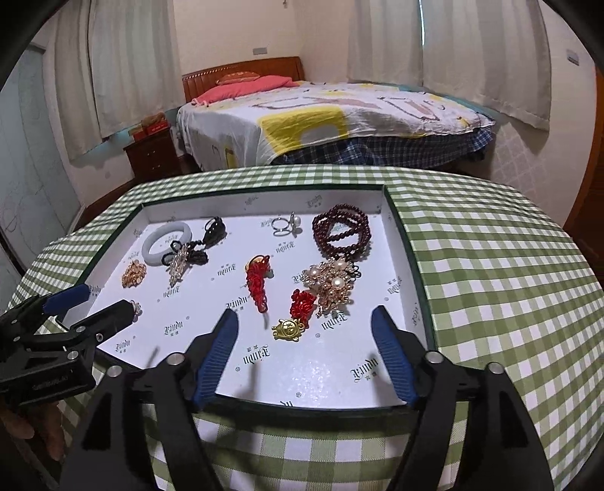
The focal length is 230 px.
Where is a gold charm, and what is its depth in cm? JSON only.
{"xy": [290, 329], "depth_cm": 15.3}
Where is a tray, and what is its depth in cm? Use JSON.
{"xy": [334, 369], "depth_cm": 13.4}
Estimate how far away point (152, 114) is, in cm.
156.2
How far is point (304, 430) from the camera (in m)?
0.11
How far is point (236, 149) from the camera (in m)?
0.54
